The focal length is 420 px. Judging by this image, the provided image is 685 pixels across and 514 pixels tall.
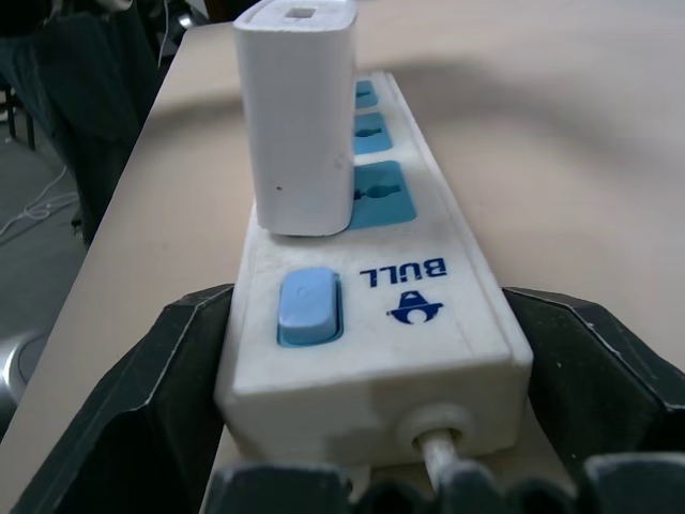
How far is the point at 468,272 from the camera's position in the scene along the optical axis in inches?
3.44

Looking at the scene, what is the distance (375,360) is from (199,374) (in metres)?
0.030

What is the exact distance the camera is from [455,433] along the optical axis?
8.1cm

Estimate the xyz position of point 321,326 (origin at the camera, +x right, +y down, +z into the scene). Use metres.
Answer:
(-0.003, 0.013, 0.077)

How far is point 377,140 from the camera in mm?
141

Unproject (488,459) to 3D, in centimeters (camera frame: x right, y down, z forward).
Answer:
(3.2, 4.3, 8.8)

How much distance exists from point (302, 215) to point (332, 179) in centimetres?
1.1

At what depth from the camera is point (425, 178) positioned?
4.68 inches

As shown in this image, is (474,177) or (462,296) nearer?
(462,296)

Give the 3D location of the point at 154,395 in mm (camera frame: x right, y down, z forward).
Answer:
(-25, 19, 58)

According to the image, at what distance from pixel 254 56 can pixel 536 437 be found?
0.096m

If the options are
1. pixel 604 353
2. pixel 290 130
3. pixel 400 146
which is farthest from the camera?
pixel 400 146

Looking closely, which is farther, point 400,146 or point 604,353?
point 400,146

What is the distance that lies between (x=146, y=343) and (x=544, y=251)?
0.377 feet

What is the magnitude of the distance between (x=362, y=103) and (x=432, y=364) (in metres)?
0.126

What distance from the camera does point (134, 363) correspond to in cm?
6.3

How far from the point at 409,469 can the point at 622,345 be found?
1.83 inches

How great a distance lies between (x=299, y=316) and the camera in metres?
0.079

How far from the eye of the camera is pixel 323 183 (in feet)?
0.309

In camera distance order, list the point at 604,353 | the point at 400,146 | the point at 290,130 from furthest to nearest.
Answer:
1. the point at 400,146
2. the point at 290,130
3. the point at 604,353

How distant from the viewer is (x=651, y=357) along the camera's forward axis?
0.061 metres

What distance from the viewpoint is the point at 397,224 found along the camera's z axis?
0.337 ft

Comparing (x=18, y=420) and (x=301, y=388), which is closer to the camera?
(x=301, y=388)
